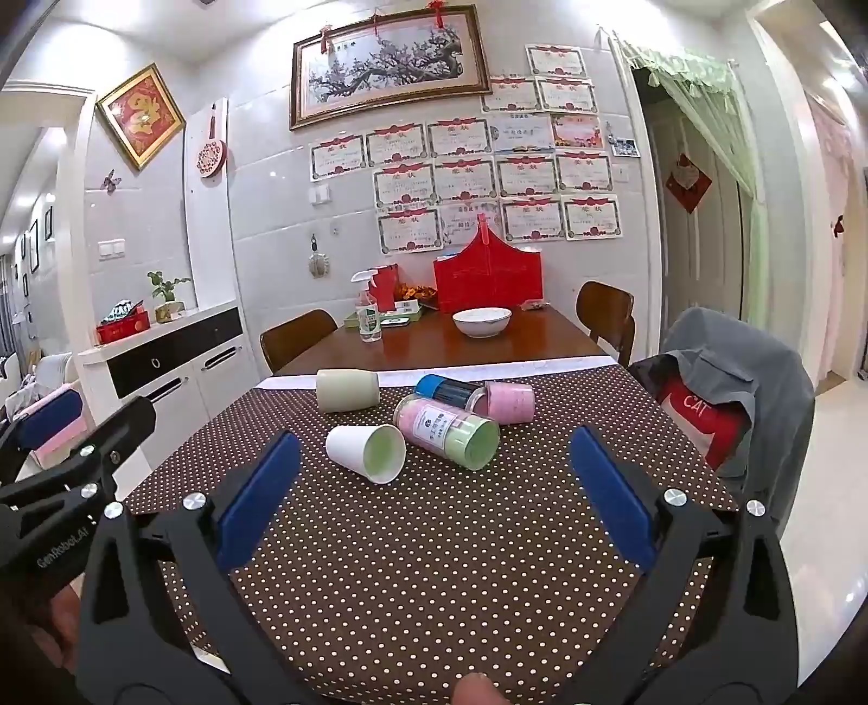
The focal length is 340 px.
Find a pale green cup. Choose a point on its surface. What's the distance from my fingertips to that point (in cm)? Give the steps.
Where the fingertips would meet: pixel (439, 426), depth ≈ 12.9 cm
Pale green cup: pixel (347, 390), depth ≈ 55.4 cm
Ahead = object depth - fingertip depth = 55.4 - 12.9 = 42.5 cm
Right of the fingertips ≈ -15.3 cm
Down from the fingertips ≈ 5.8 cm
Straight-line distance = sqrt(ahead^2 + right^2 + down^2) = sqrt(42.5^2 + (-15.3)^2 + 5.8^2) = 45.5 cm
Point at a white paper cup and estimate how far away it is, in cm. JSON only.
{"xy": [364, 453], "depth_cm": 35.5}
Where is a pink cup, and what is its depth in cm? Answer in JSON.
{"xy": [507, 400], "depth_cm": 45.8}
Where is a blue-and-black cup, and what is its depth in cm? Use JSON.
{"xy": [447, 391], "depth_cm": 48.3}
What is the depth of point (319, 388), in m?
0.55
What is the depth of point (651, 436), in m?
0.38
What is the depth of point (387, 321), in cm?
121.6
